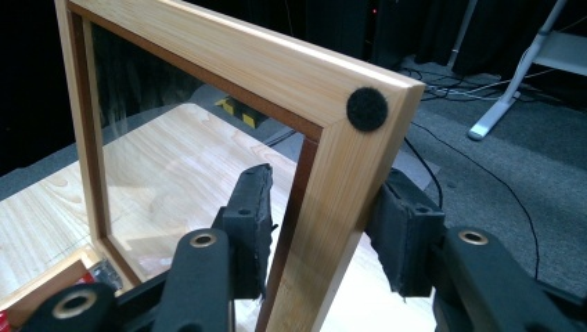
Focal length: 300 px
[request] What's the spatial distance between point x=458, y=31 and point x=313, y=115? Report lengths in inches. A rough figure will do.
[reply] 80 in
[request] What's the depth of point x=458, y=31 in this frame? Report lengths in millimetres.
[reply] 1712 mm
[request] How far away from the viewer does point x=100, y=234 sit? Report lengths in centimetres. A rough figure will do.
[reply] 26 cm
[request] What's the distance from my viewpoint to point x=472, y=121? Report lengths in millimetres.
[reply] 1508 mm
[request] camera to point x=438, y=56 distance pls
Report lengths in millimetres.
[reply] 1861 mm
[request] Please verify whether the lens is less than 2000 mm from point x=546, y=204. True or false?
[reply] true
